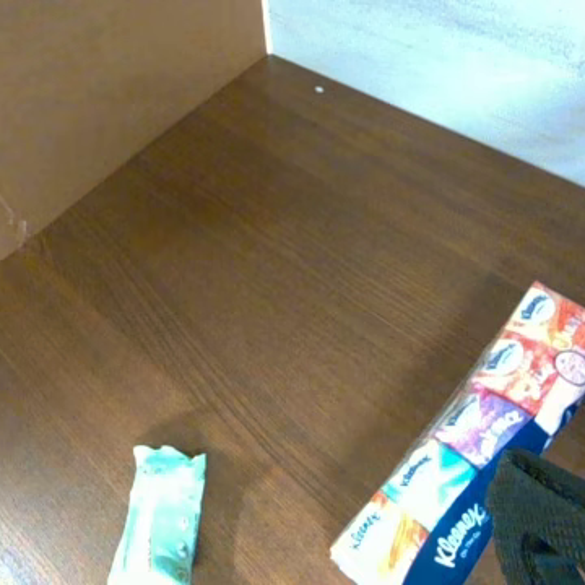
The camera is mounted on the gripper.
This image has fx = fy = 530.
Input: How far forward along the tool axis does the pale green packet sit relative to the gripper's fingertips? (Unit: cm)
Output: 19.4
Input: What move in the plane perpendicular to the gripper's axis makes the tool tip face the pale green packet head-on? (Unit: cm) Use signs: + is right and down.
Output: -5.4, 25.3
